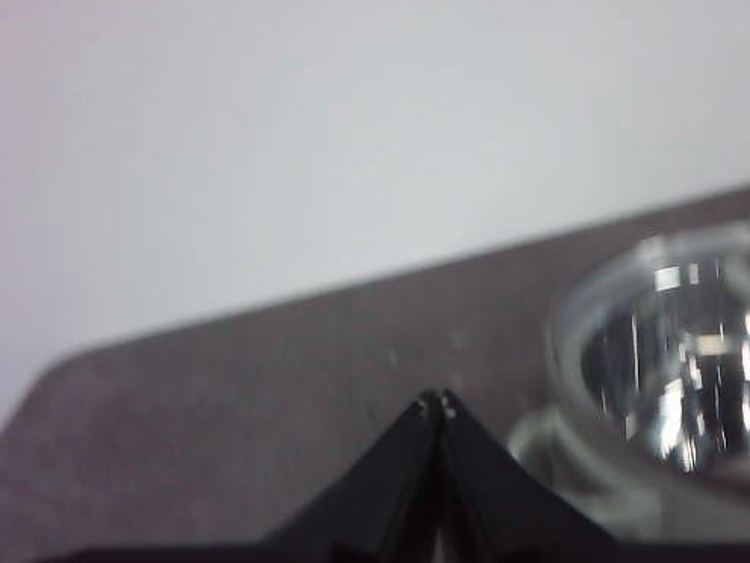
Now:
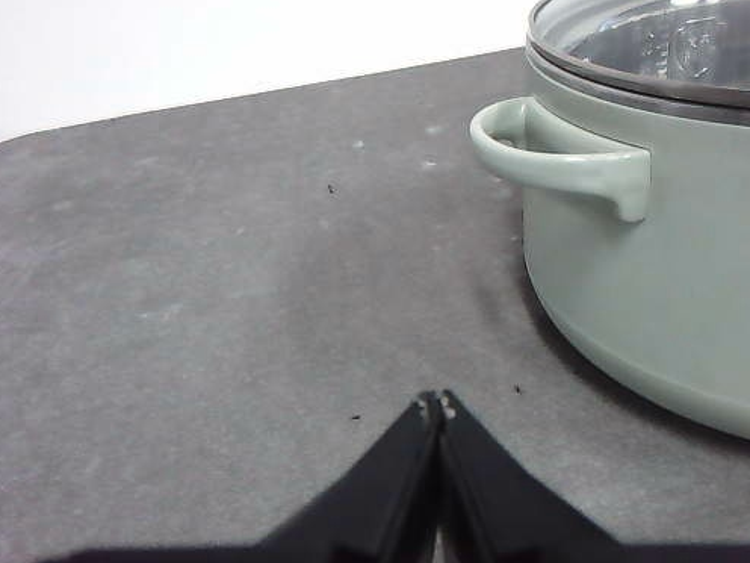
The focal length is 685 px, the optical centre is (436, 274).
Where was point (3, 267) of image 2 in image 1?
[82, 508]
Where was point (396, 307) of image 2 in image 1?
hidden
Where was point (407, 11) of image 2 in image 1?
[427, 215]
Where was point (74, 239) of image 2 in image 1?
[144, 475]
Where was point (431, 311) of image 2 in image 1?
hidden
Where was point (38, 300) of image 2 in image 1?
hidden
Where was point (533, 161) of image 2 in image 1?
hidden
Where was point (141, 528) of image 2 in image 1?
out of view
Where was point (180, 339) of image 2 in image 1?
out of view
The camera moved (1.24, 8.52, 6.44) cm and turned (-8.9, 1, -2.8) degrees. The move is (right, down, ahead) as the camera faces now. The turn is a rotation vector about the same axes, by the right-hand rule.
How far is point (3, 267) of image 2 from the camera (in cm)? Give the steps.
In image 1: (82, 508)
Lens distortion: small
With the camera's turn undone = (82, 508) rotated by (8.9, -1, 2.8) degrees = (72, 379)
Parallax in y = 379 - 267 = 112 px
Pixels from centre = 379 - 274 = 105 px
Depth = (focal length * move down - pixels from centre * move ahead) / parallax = (685 * 8.52 - 105 * 6.44) / 112 = (5836.2 - 676.2) / 112 = 5160 / 112 = 46.1 cm
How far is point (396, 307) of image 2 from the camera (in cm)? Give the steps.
In image 1: hidden, so can't triangulate
Estimated depth: about 37.1 cm
